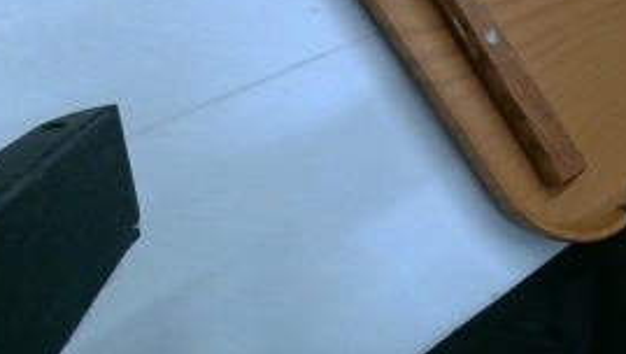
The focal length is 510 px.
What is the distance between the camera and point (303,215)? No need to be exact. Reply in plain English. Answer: Depth: 166 millimetres.
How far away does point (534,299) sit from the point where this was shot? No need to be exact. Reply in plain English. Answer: Depth: 173 millimetres.
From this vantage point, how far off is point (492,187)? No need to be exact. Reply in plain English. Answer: 177 millimetres.
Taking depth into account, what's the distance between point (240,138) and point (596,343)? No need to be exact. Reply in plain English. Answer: That's roughly 144 millimetres.
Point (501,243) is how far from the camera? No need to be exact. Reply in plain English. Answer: Point (501,243) sits about 177 millimetres away.
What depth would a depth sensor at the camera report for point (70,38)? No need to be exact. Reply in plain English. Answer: Close to 170 millimetres.
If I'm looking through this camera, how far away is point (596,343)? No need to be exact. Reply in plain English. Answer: The depth is 173 millimetres.
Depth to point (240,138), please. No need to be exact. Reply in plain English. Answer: 170 millimetres, roughly.
